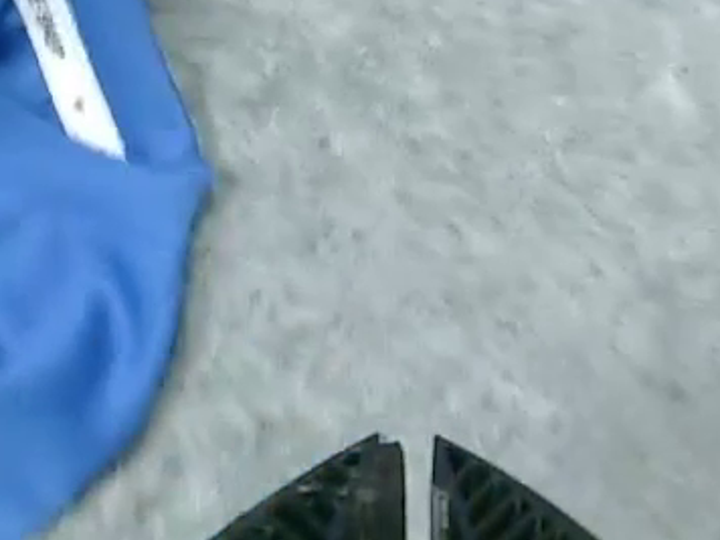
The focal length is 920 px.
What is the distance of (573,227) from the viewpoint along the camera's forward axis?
260 millimetres

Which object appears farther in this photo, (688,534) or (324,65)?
(688,534)

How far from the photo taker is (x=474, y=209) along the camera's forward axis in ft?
0.831

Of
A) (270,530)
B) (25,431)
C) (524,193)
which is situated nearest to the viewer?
(270,530)

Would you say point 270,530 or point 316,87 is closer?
point 270,530

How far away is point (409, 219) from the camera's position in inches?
9.83

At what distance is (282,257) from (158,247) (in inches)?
1.21

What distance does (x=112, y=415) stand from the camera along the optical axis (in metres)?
0.232

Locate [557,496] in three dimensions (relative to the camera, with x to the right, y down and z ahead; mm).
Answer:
(58, 67, 266)

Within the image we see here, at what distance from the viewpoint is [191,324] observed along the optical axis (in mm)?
239

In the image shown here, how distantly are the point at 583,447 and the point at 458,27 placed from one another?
0.125m

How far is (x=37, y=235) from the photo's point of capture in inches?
8.93

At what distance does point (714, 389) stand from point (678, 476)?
0.030 meters

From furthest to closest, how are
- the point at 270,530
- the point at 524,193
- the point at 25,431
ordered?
the point at 524,193 > the point at 25,431 > the point at 270,530

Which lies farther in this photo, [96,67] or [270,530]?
[96,67]

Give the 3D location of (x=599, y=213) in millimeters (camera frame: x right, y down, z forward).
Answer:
(69, -17, 261)

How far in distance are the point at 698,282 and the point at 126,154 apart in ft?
0.542

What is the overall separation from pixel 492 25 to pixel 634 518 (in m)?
0.152

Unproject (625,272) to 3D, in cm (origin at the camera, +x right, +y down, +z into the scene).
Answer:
(7.8, 0.0, 26.4)

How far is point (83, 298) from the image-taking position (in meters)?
0.228

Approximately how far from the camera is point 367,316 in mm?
248

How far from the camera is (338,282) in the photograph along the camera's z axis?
0.246m

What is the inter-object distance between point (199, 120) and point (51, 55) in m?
0.035
